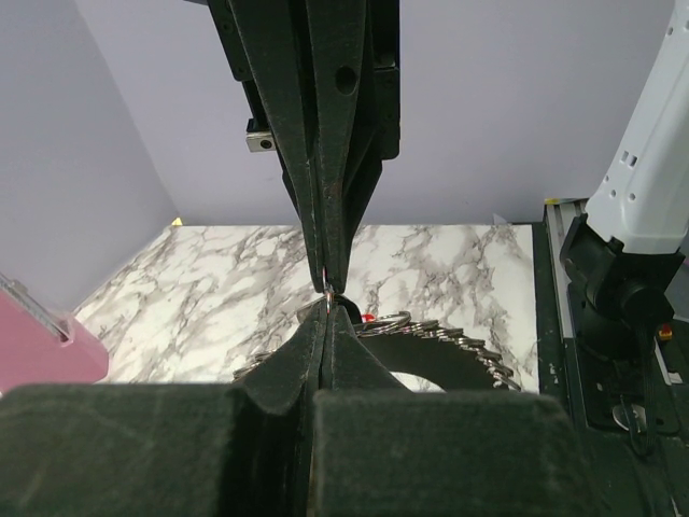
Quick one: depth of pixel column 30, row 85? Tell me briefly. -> Estimated at 62.7 cm.
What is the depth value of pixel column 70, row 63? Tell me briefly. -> 68.3 cm, roughly.
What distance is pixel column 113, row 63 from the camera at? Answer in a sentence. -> I'd say 74.5 cm.
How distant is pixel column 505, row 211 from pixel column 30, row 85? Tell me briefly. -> About 77.2 cm apart.
